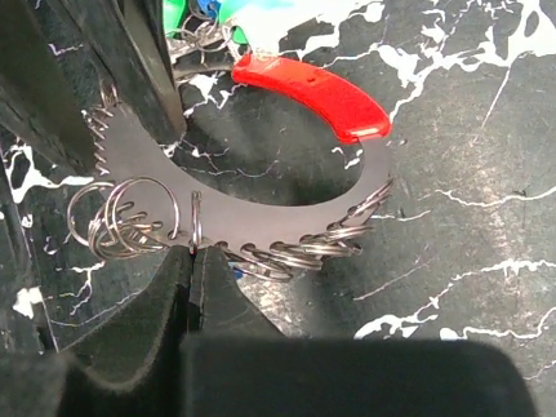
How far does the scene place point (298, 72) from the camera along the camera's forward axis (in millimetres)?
200

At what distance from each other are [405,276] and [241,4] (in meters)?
0.130

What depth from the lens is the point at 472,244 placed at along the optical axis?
0.231 meters

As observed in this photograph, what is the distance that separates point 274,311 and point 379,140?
0.327 ft

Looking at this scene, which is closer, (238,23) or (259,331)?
(259,331)

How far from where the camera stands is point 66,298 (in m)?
0.261

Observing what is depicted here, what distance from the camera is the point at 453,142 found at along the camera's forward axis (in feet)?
0.752

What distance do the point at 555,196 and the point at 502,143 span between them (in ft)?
0.092

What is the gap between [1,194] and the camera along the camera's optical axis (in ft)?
0.874

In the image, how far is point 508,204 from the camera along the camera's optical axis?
0.228m

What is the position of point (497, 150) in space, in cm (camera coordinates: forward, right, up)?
(22.7, 8.5, 2.3)

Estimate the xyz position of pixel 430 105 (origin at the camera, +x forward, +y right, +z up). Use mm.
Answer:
(230, 60, 42)

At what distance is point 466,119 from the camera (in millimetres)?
228

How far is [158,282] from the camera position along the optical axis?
112mm

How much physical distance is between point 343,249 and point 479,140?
0.342 feet

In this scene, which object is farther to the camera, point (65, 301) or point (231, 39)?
point (65, 301)

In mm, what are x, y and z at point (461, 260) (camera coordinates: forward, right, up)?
(232, 72, -20)

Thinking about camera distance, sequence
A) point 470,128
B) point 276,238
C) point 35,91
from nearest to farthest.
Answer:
point 35,91
point 276,238
point 470,128

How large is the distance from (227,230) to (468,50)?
135mm

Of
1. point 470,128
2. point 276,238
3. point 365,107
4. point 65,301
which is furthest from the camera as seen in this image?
point 65,301

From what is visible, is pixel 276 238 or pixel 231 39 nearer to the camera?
pixel 276 238

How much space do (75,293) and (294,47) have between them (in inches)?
5.99

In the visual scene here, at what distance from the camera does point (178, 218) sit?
15.3 centimetres
